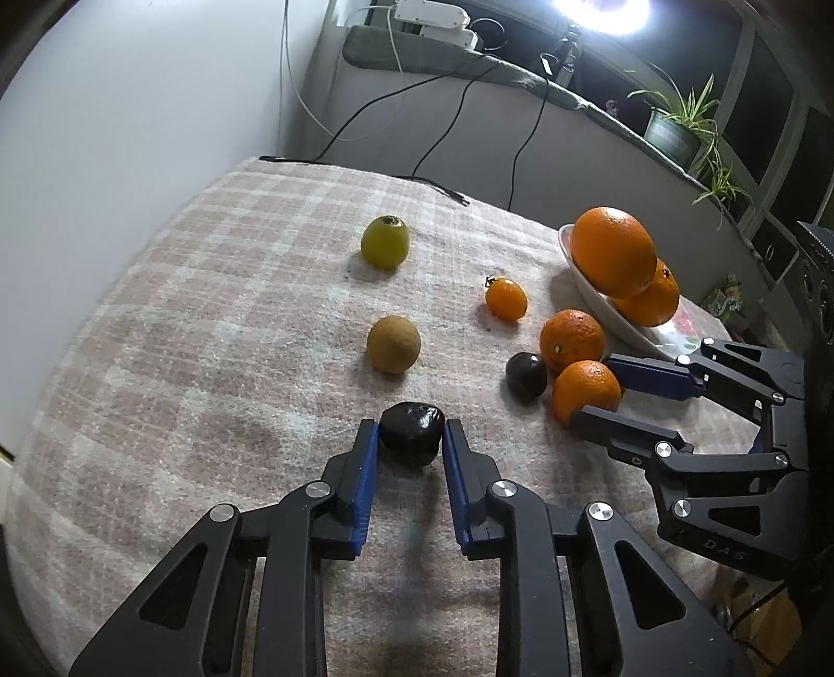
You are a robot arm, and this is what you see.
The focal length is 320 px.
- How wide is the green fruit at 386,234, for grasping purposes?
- I'd estimate 3.0 centimetres.
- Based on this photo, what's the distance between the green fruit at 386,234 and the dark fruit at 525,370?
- Close to 11.5 centimetres.
